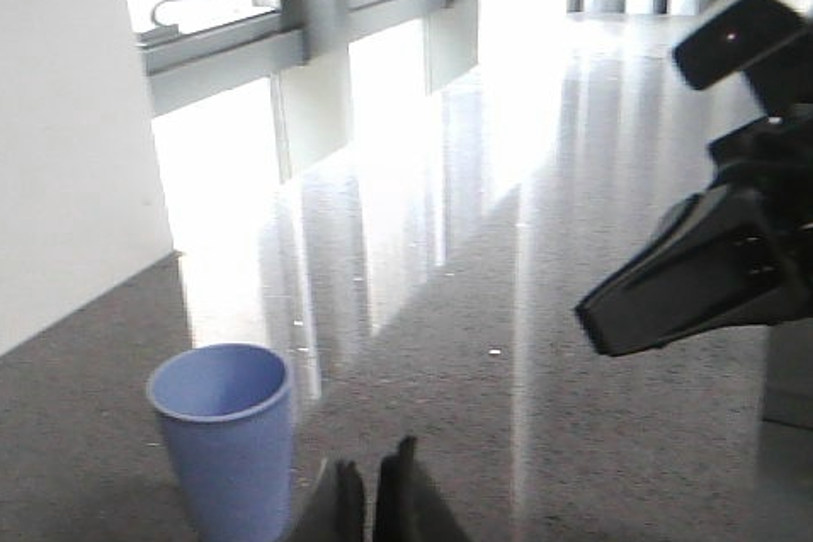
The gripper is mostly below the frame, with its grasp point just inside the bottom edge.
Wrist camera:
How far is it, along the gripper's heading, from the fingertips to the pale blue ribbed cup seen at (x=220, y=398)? 36.4 centimeters
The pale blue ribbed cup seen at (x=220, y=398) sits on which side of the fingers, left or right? left
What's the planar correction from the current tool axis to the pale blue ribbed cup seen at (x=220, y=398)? 8.9 centimeters to the left, 17.8 centimeters down
